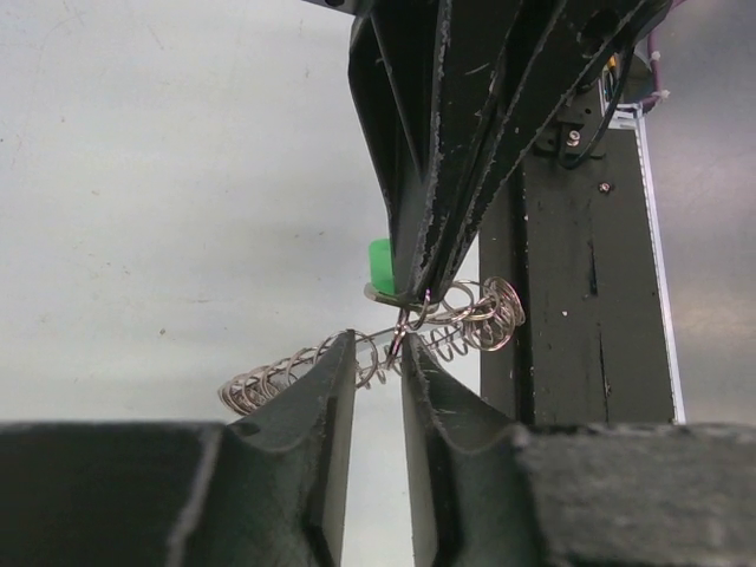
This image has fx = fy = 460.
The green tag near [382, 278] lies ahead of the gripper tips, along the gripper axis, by 1.6 cm.
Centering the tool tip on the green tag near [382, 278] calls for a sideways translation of 0.2 cm to the right.
